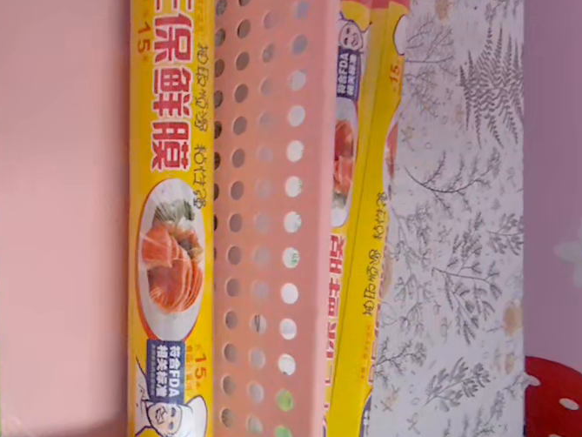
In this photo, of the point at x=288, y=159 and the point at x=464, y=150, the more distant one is the point at x=464, y=150.
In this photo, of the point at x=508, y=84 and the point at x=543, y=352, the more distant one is the point at x=543, y=352.
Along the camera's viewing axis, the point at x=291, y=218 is 27.7 centimetres out.
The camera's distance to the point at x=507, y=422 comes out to 61.1 centimetres.
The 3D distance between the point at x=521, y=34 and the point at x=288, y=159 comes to 41.7 centimetres.
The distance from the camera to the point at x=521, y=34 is 62.6 centimetres.
